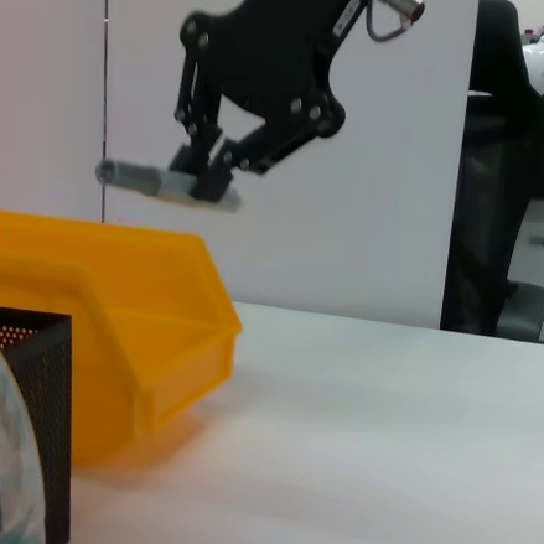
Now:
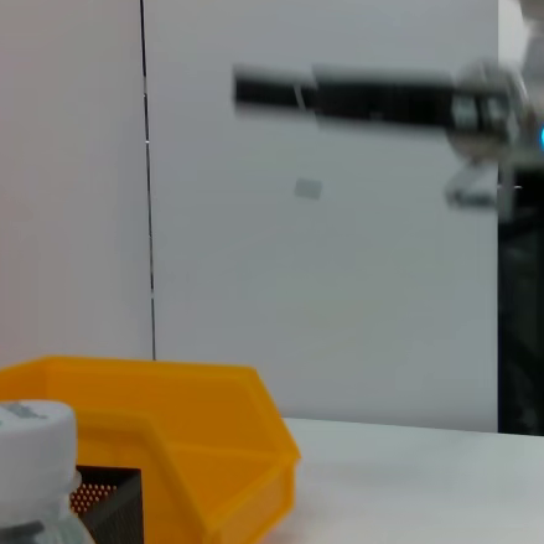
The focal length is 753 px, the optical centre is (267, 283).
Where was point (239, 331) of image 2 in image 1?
[192, 211]
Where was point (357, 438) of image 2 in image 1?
[302, 324]
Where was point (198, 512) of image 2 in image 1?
[131, 368]
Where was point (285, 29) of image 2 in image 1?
out of view
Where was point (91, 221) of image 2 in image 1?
[41, 76]
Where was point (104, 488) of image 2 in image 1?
[32, 331]
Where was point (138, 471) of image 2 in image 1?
[68, 317]
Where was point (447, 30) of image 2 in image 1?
out of view
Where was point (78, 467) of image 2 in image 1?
[5, 309]
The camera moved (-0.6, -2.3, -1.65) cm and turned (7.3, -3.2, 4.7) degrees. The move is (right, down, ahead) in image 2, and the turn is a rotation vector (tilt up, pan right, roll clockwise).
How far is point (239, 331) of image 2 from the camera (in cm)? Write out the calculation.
Same point in image 1: (192, 211)
Lens distortion: small
With the camera's turn undone = (192, 211) rotated by (-7.3, 3.2, -4.7) degrees = (233, 312)
Parallax in y = 312 - 331 = -19 px
Pixels from centre = 312 - 283 = 29 px
Depth = (focal length × move down - pixels from centre × move ahead) / parallax = (753 × (-2.3) - 29 × (-1.65)) / (-19) = (-1731.9 - (-47.85)) / (-19) = -1684.05 / (-19) = 88.6 cm
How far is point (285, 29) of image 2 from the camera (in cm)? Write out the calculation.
Same point in image 1: out of view, so can't triangulate
Depth by eye ≈ 82.7 cm
